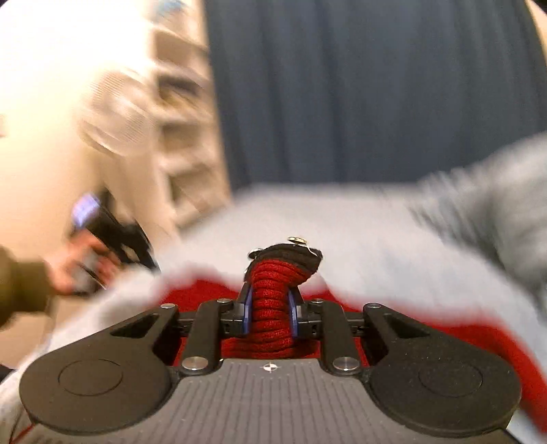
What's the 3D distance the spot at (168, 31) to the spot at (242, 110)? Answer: 62.2 centimeters
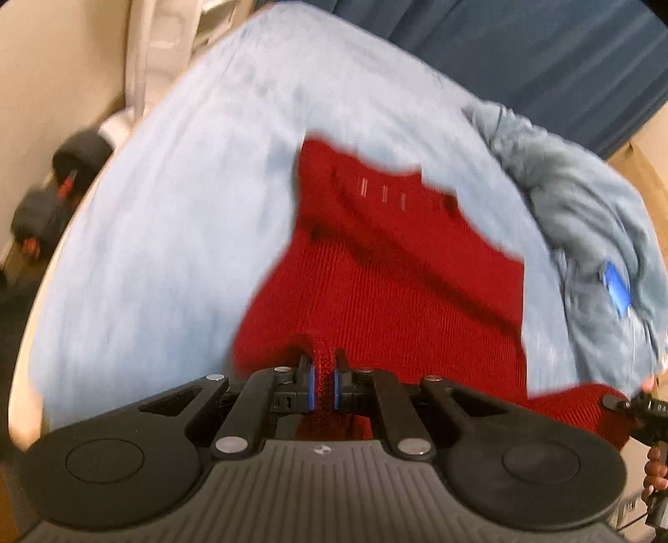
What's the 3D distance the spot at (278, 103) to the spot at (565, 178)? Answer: 84.2 centimeters
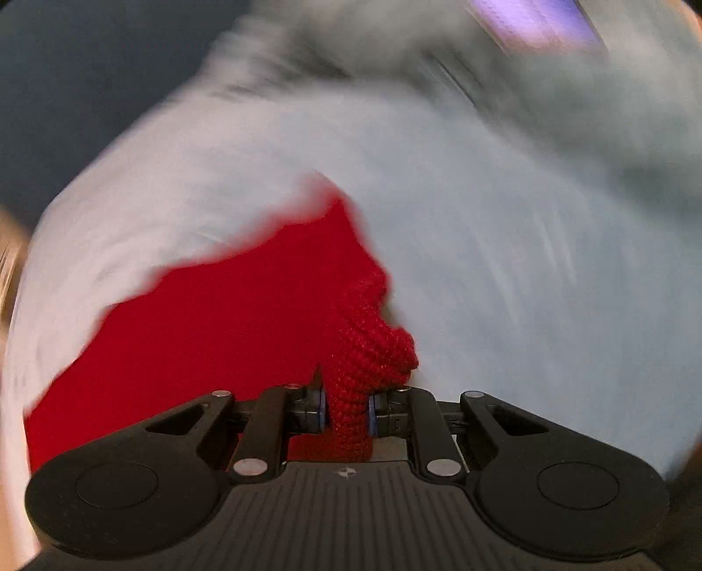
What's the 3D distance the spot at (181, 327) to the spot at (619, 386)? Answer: 38.5 centimeters
